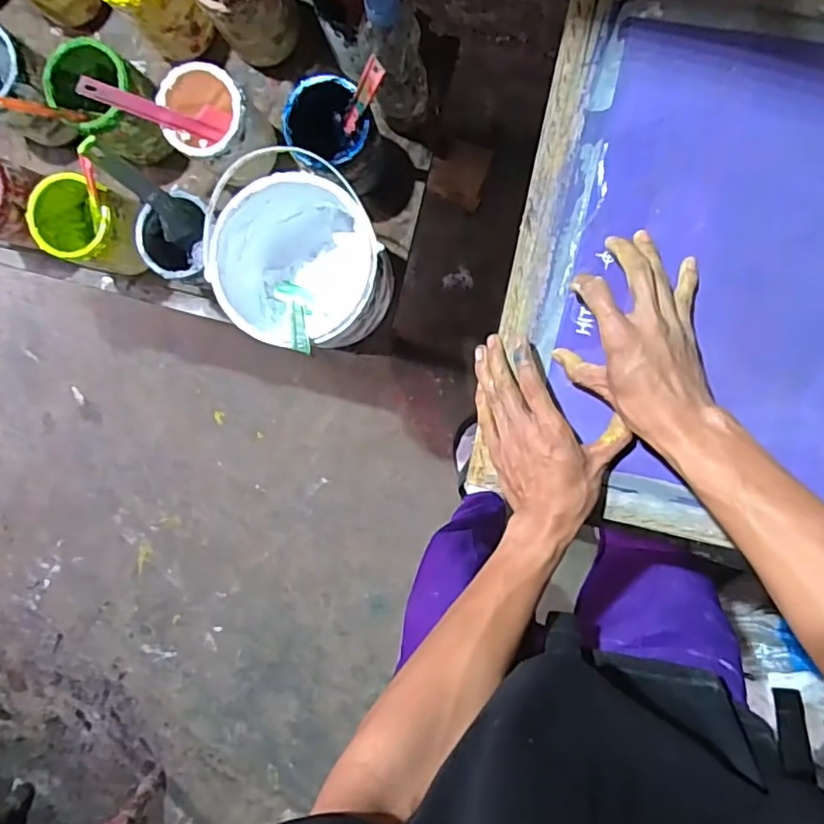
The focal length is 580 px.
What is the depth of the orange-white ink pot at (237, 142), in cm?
73.8
